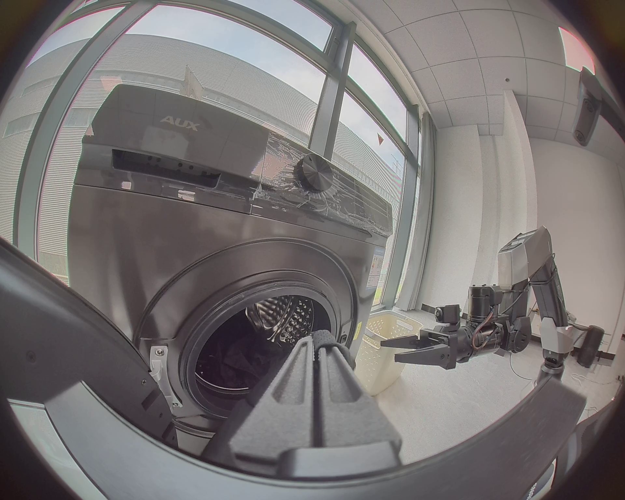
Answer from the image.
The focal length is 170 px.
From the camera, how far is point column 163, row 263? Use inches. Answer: Estimated at 5.6 in.
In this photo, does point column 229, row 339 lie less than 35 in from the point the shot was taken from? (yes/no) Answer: Yes
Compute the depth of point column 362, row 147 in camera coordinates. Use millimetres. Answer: About 1328 mm.
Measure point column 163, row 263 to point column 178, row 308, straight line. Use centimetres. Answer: I get 6.1 cm.
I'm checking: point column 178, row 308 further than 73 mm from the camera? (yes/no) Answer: Yes
